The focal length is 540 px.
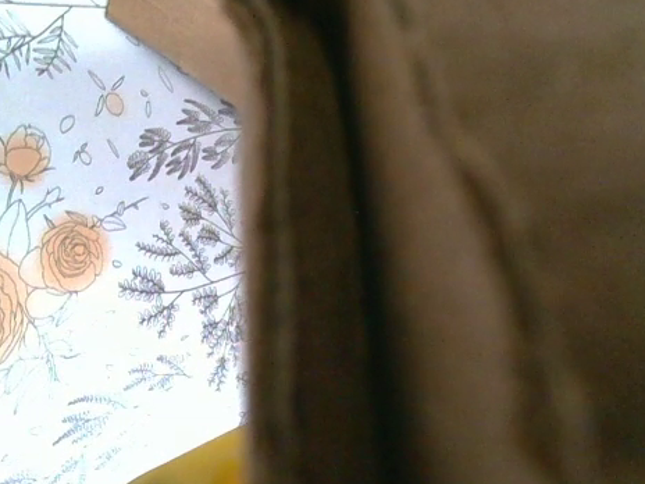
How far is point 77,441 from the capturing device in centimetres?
19.9

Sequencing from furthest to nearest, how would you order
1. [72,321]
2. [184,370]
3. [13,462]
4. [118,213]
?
[184,370], [118,213], [72,321], [13,462]

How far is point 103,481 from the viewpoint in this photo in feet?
0.683

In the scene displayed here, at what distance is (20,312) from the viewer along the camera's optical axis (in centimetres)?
18.3

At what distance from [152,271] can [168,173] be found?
4.6cm

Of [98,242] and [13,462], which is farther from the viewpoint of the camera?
[98,242]

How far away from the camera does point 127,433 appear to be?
0.719 feet

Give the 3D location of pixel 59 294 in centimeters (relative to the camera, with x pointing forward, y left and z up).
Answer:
(19.6, 9.4, -1.9)

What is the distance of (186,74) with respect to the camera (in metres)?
0.263

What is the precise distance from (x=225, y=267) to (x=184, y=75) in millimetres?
97

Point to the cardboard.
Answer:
(512,238)

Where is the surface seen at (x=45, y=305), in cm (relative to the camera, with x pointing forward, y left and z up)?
(19.1, 9.7, -2.2)

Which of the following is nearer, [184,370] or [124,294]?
[124,294]

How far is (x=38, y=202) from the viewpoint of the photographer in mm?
191

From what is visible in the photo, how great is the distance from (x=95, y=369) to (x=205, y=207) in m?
0.094

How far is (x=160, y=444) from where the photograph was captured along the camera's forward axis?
0.235 m

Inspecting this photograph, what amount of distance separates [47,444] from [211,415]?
0.288 feet

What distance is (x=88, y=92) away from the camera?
0.211 m
